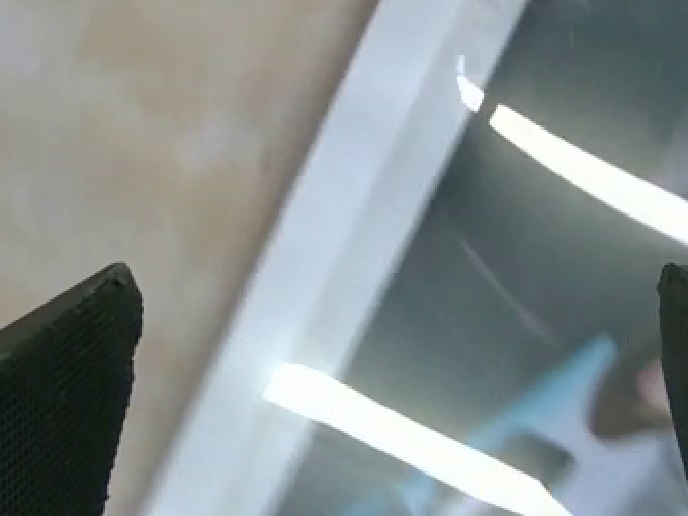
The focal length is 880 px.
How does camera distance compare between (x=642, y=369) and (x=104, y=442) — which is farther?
(x=642, y=369)

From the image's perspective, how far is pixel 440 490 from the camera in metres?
0.290

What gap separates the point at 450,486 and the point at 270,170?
118mm

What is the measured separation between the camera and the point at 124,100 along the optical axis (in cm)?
25.3

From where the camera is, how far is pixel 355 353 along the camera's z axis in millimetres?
276

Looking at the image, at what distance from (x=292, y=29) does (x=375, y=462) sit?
13.9cm

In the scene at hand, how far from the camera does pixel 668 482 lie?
28.8 centimetres

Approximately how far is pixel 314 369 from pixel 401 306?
0.034 m

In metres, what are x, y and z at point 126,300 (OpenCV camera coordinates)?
(-0.034, 0.006, 0.143)

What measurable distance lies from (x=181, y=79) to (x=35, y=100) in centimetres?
4.2

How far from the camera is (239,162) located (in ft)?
0.847

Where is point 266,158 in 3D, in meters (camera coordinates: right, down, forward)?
(-0.023, -0.029, 0.258)

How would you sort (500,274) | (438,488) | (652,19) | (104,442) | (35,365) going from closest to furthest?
(35,365), (104,442), (652,19), (500,274), (438,488)

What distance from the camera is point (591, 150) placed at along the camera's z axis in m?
0.253

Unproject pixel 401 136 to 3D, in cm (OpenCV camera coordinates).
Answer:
(1.7, -3.6, 25.3)

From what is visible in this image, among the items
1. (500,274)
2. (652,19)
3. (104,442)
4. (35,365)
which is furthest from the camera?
(500,274)

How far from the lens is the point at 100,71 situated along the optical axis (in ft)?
0.824

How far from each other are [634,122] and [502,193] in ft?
0.144

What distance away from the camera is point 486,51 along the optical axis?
0.244 m

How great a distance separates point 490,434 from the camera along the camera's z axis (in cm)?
28.3

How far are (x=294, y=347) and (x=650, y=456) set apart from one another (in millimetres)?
121

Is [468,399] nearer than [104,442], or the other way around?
[104,442]

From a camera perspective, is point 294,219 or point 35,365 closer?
point 35,365
